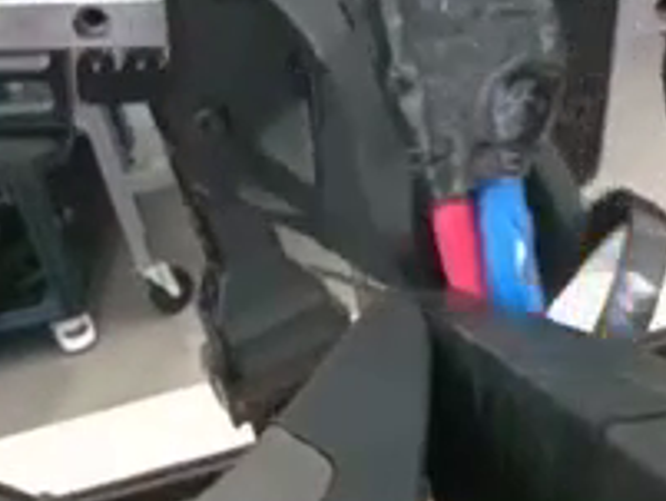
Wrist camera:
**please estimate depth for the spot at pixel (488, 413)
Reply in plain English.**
Approximately 8 centimeters.

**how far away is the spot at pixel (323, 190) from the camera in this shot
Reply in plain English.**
Approximately 15 centimeters.

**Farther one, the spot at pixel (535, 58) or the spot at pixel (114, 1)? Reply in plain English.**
The spot at pixel (114, 1) is deeper.

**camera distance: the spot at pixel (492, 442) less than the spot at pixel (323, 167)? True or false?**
True.

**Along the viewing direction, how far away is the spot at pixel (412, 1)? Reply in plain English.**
Roughly 11 centimeters from the viewpoint.

